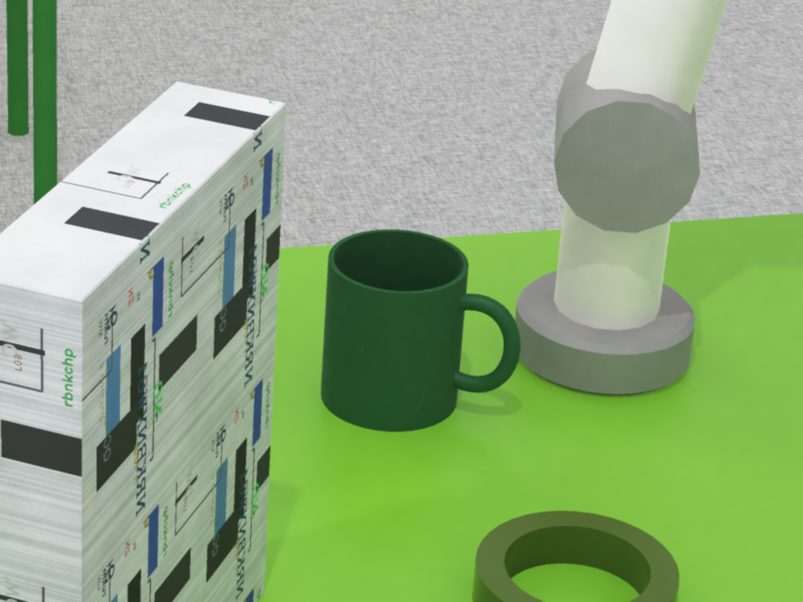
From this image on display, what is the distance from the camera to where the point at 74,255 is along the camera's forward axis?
979 millimetres

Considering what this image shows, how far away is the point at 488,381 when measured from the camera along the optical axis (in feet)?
4.631

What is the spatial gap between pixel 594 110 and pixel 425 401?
19.3cm

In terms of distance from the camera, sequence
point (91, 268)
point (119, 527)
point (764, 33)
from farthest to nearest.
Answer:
point (764, 33), point (119, 527), point (91, 268)

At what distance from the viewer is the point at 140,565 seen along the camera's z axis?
107.3cm

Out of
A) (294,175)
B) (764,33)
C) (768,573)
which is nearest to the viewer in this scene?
(768,573)

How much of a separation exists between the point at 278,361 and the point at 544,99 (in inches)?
82.01

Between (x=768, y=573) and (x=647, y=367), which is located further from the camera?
(x=647, y=367)

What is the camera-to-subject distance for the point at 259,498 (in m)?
1.218

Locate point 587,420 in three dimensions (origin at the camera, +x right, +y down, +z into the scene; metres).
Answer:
(0.110, 0.070, 1.436)

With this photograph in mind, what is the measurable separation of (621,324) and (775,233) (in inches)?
10.02

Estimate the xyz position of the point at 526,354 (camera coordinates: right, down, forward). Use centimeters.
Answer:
(7.6, 3.3, 147.8)

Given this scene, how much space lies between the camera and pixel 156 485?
1.070 m

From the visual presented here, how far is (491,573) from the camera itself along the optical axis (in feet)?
4.088

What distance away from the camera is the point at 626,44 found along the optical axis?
1.384 metres

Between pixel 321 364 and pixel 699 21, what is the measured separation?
309 millimetres

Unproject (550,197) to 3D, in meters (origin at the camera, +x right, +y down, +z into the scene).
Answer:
(0.197, -0.136, 3.219)

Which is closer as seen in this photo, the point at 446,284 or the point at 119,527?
the point at 119,527

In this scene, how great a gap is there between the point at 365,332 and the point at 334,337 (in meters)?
0.026

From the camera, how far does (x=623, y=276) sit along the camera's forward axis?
56.94 inches

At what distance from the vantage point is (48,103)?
9.383 ft

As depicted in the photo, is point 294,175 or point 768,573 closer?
point 768,573

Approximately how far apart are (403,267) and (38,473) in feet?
1.601
